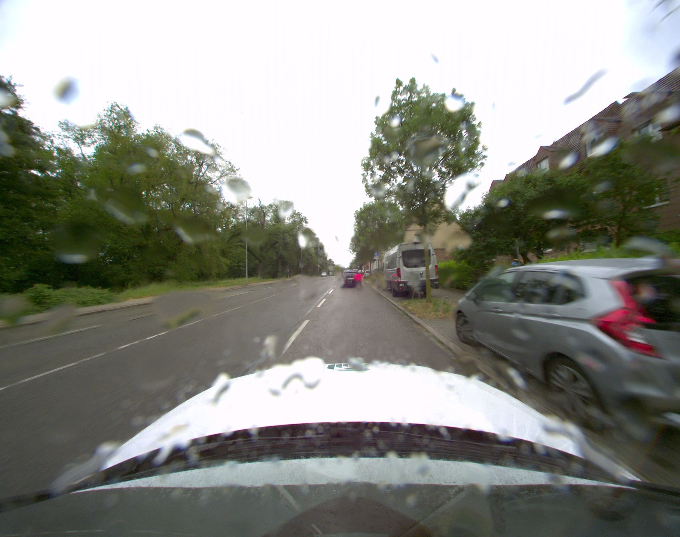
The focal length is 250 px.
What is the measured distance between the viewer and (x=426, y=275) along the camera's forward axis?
11.8m

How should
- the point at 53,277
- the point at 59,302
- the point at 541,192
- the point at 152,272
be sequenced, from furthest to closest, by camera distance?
the point at 53,277 → the point at 152,272 → the point at 59,302 → the point at 541,192

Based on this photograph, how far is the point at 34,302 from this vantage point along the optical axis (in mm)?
10796

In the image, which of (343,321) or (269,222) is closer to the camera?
(343,321)

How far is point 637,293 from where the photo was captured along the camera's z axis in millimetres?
2423

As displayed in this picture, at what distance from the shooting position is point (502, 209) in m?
11.1

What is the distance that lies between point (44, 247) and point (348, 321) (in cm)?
2250

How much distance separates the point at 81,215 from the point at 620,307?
37959 millimetres

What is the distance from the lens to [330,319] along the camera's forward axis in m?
7.80

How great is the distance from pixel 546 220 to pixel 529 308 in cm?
1110

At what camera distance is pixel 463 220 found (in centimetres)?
1277

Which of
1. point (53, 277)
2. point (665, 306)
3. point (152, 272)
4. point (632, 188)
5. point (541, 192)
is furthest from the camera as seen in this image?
point (53, 277)

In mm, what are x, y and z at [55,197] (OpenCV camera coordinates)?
(-19854, -4702, 17483)

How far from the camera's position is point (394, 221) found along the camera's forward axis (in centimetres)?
2487

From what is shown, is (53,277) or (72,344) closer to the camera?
(72,344)

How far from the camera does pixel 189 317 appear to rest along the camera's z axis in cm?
846

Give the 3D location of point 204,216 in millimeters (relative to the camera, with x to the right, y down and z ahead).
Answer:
(-16777, -5994, 30504)

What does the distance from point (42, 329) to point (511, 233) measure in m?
18.0

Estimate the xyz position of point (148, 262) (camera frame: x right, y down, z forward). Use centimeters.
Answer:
(-2378, -49, 3082)

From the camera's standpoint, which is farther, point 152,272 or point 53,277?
point 53,277

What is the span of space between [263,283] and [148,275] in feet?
43.5

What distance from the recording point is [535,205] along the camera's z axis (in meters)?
13.0

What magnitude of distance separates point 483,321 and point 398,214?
7.53 meters
